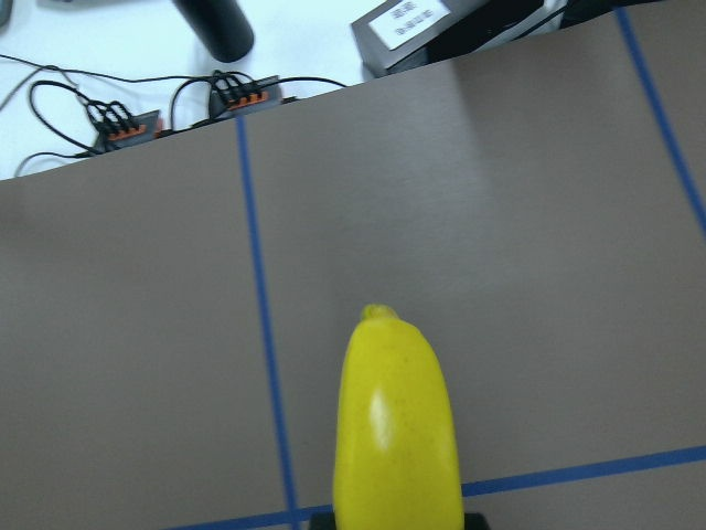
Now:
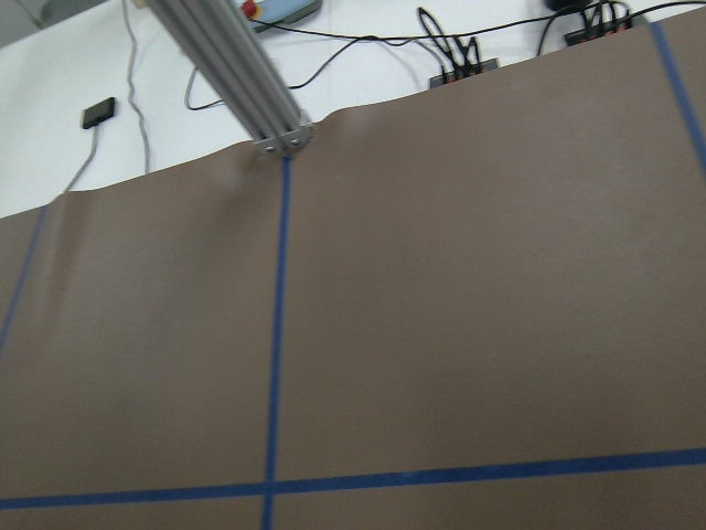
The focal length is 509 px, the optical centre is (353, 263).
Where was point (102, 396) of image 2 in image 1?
out of view
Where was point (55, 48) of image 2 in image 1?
out of view
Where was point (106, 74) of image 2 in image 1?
out of view
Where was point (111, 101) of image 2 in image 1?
out of view
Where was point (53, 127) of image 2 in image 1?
out of view
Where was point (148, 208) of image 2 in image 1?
out of view
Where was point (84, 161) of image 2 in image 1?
out of view
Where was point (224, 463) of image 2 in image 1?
out of view
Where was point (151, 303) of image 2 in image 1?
out of view
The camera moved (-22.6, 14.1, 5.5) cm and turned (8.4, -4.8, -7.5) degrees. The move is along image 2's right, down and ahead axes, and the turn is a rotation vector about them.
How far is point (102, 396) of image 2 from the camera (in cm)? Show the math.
Same point in image 1: out of view, so can't triangulate
Depth by eye ~ 51.4 cm
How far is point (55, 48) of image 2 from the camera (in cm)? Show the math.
Same point in image 1: out of view, so can't triangulate
Depth by eye ~ 107.7 cm
